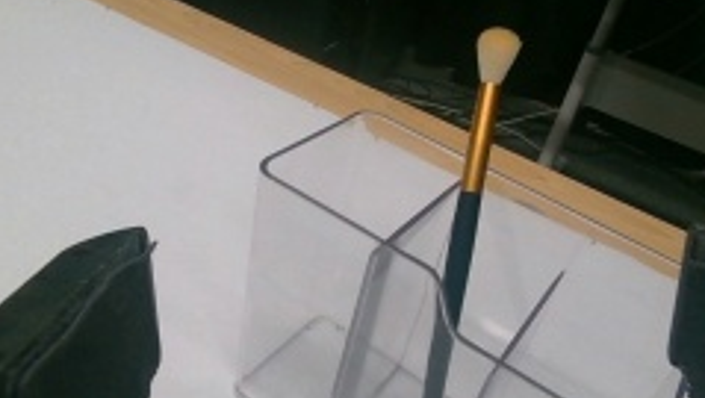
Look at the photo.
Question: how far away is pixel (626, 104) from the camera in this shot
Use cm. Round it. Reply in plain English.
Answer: Its depth is about 164 cm.

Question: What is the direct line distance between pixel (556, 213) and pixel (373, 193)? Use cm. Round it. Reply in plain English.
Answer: They're about 7 cm apart.

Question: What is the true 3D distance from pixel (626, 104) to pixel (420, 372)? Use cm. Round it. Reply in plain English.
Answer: Around 164 cm.

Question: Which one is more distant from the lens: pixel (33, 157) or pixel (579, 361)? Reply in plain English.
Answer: Pixel (33, 157) is the more distant one.

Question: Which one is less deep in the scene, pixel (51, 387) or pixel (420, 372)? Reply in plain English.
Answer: It looks like pixel (51, 387) is nearer.

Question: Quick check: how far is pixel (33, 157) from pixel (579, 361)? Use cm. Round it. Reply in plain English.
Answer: I'd say 28 cm.

